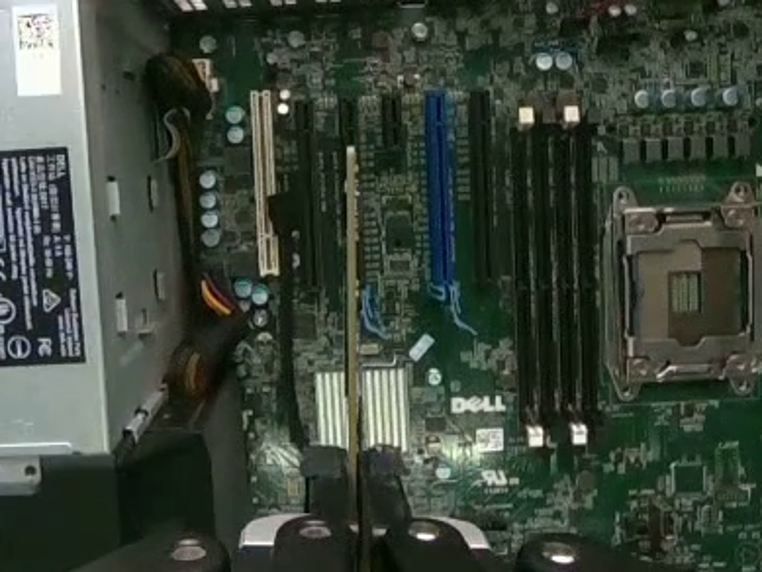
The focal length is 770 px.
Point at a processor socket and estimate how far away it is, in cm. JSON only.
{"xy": [684, 283], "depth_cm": 36.5}
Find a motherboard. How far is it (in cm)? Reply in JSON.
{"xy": [610, 175], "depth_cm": 36.5}
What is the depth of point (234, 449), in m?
0.322
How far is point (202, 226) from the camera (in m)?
0.369
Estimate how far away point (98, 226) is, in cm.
23.4
